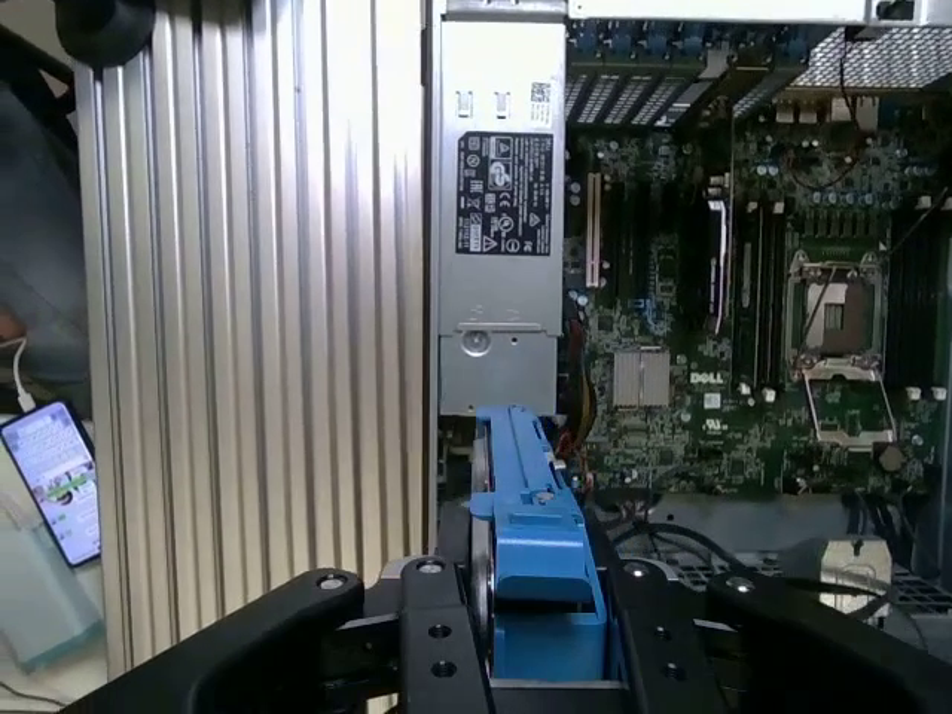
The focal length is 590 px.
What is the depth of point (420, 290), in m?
0.479
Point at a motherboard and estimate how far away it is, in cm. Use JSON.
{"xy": [754, 264], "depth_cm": 45.4}
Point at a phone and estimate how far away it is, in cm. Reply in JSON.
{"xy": [48, 442], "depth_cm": 58.0}
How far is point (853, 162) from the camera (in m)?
0.456
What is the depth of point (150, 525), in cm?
48.4
